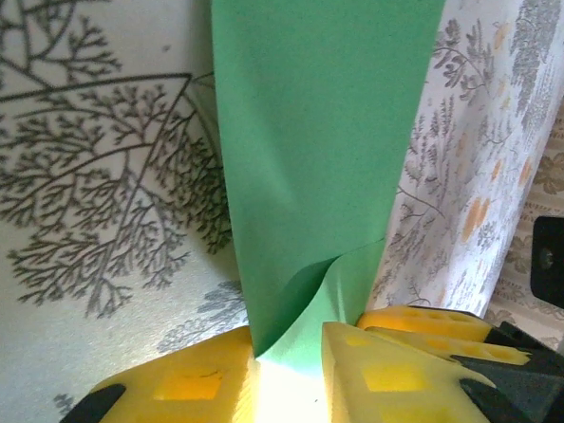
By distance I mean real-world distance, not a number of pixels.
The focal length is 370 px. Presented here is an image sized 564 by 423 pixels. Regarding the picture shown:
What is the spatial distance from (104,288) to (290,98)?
0.058 meters

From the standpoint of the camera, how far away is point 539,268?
0.580ft

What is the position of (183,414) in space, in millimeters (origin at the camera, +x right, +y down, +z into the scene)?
(-16, 32, 59)

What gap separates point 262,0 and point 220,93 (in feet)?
0.068

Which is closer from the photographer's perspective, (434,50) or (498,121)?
(434,50)

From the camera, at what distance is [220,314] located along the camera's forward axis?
9.6 centimetres

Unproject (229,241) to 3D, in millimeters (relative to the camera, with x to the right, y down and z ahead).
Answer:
(-13, 7, 90)

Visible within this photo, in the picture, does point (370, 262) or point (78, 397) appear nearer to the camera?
point (78, 397)

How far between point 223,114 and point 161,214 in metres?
0.024

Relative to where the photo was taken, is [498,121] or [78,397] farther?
[498,121]

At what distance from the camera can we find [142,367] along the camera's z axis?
71 mm

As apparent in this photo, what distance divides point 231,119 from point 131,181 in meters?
0.024

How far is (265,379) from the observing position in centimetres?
12.2

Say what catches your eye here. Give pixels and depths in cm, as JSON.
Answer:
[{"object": "paper", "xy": [320, 130], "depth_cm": 10.2}]

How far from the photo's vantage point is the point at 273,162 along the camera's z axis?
0.091 meters

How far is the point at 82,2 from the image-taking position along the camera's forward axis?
0.052m

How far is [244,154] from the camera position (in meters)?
0.084

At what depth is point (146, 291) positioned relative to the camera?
76 millimetres
